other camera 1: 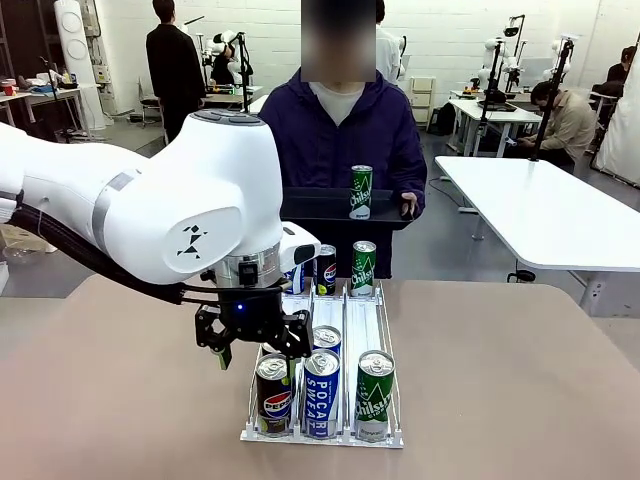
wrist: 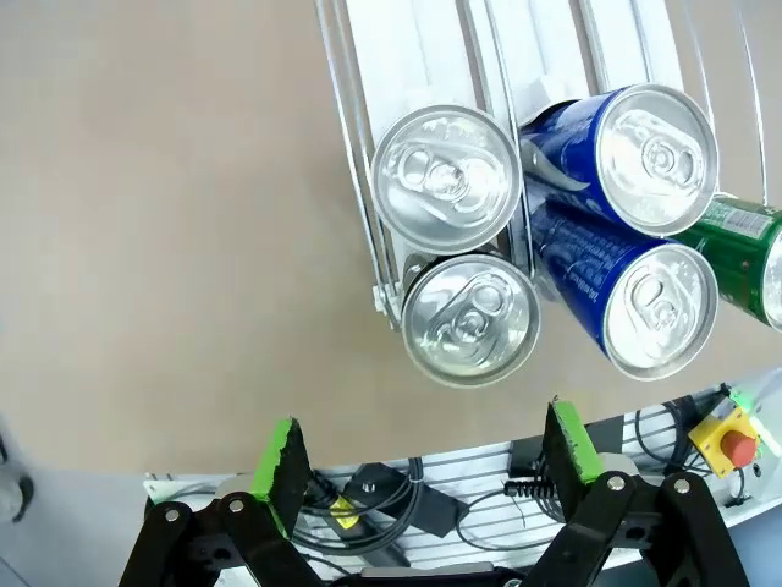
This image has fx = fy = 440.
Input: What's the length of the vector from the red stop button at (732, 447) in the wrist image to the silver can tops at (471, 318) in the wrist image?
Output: About 459 millimeters, straight-line.
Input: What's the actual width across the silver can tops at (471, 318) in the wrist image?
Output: The silver can tops at (471, 318) in the wrist image: about 52 millimeters.
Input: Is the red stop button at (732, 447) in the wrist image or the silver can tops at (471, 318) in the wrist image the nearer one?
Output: The silver can tops, it seems.
